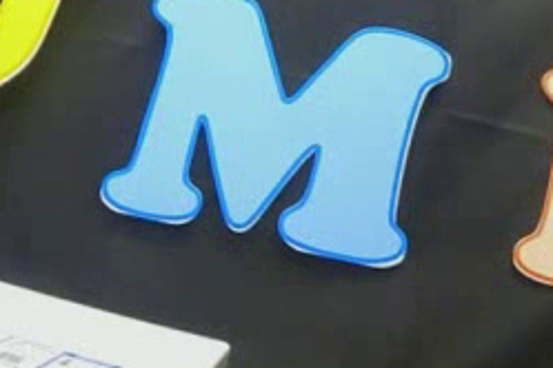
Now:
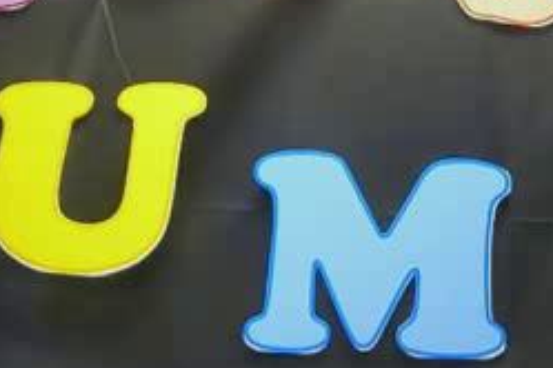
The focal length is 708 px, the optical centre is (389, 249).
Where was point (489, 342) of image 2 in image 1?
[386, 248]
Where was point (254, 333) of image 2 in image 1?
[114, 190]
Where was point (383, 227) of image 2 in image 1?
[289, 90]
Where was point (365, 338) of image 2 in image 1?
[241, 216]
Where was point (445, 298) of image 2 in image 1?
[344, 186]
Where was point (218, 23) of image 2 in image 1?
out of view
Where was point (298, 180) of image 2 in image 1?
[202, 20]
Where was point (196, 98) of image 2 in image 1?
out of view
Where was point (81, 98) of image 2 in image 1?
out of view
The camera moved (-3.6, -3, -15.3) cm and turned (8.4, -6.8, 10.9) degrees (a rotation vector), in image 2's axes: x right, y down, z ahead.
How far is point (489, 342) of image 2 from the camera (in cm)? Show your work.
In image 1: (386, 248)
Lens distortion: too large to triangulate
Depth by eye ≈ 92.4 cm
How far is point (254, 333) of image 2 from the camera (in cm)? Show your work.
In image 1: (114, 190)
Lens distortion: too large to triangulate
Depth by eye ≈ 92.1 cm
